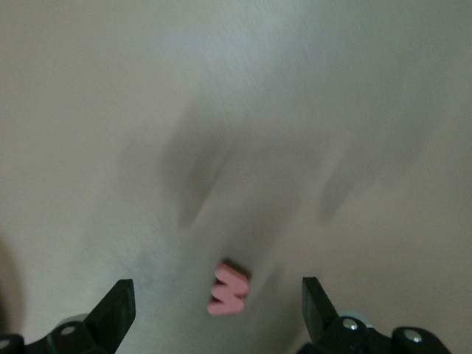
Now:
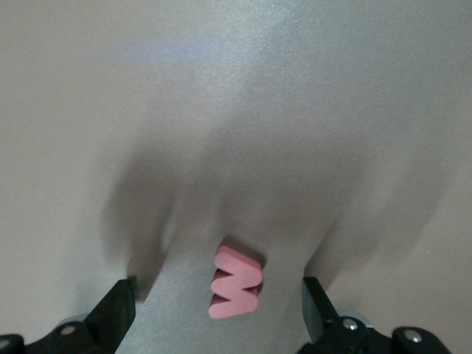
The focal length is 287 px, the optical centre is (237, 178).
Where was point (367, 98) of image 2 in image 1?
[332, 168]
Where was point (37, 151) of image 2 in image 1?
[90, 185]
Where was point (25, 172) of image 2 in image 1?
[80, 199]
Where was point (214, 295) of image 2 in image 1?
[212, 297]
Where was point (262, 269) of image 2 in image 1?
[248, 281]
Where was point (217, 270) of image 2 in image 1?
[216, 280]
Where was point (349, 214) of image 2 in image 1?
[313, 247]
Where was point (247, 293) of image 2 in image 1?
[236, 298]
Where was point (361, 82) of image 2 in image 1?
[329, 157]
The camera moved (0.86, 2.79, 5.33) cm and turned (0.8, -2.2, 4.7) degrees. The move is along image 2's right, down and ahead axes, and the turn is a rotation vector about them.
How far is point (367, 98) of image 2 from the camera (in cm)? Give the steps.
Same point in image 1: (332, 168)
Lens distortion: small
Without the rotation = (332, 168) rotated by (-0.8, 2.2, -4.7) degrees = (343, 164)
Shift in y = 164 − 98 = 66 px
Pixels from centre = 164 − 178 = -14 px
Depth = (focal length × move down − pixels from centre × move ahead) ÷ shift = (287 × 2.79 − (-14) × 5.33) ÷ 66 = (800.73 − (-74.62)) ÷ 66 = 875.35 ÷ 66 = 13.3 cm
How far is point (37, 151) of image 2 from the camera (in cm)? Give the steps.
Same point in image 1: (90, 185)
Lens distortion: small
Without the rotation = (90, 185) rotated by (-0.8, 2.2, -4.7) degrees = (105, 200)
Shift in x = 105 − 37 = 68 px
Pixels from centre = 105 − 237 = -132 px
Depth = (focal length × move right − pixels from centre × move ahead) ÷ shift = (287 × 0.86 − (-132) × 5.33) ÷ 68 = (246.82 − (-703.56)) ÷ 68 = 950.38 ÷ 68 = 14.0 cm
